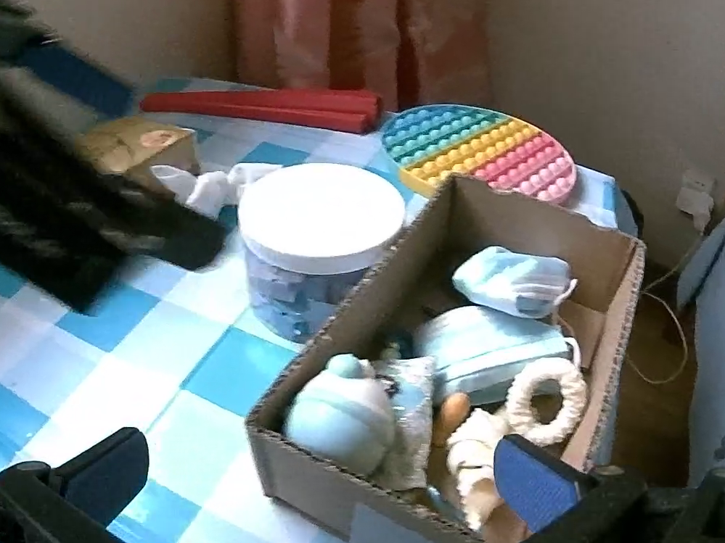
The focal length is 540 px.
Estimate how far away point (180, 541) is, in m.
0.237
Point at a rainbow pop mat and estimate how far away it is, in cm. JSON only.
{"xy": [484, 155], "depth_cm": 48.7}
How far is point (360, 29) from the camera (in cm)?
66.9
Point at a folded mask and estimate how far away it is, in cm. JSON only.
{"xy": [495, 354], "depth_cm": 27.2}
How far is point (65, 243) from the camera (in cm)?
10.7
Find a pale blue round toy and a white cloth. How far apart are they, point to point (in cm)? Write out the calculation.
Pale blue round toy: at (342, 420), depth ≈ 21.6 cm
White cloth: at (205, 184), depth ≈ 39.5 cm
Offset across the image ≈ 17.1 cm
Depth offset = 39.5 − 21.6 = 17.9 cm
Total distance = √(offset across the image² + depth offset²) = √(17.1² + 17.9²) = 24.8 cm
